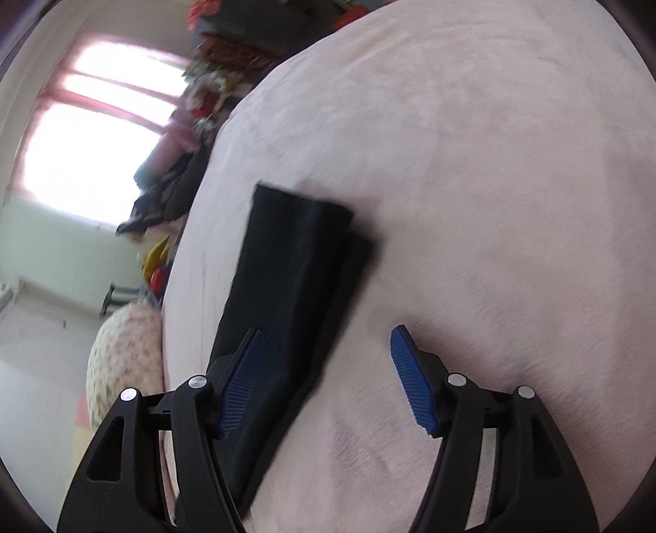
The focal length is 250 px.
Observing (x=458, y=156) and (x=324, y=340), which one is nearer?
(x=458, y=156)

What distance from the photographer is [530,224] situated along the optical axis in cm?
7.6

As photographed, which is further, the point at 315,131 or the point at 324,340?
the point at 315,131

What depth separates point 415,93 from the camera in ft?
0.464

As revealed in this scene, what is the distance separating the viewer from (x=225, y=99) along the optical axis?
1.537 m

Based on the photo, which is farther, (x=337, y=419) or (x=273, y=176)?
(x=273, y=176)

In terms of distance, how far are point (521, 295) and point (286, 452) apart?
0.589 ft

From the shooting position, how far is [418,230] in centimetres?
12.0

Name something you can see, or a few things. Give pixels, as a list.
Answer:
- bright window (90, 135)
- pants (294, 262)

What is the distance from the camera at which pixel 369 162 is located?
0.530 feet

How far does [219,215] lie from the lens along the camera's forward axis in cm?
48.2

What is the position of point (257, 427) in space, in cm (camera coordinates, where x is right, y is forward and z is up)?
(-5.3, 16.1, -12.2)

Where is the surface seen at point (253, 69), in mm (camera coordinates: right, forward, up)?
(-526, 1355, 1417)

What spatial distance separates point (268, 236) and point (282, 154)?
148mm

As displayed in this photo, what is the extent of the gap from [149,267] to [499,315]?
2.103 meters

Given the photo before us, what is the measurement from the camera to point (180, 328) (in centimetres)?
59.4

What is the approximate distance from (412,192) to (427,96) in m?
0.077

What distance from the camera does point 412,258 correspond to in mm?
120
